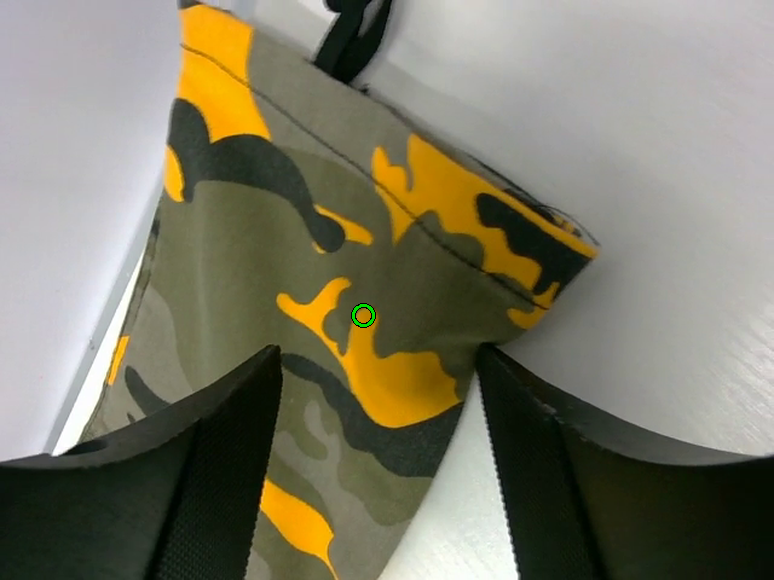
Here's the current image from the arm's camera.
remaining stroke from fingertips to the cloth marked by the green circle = 0.8 inches
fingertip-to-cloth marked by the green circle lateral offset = left by 0.2 inches
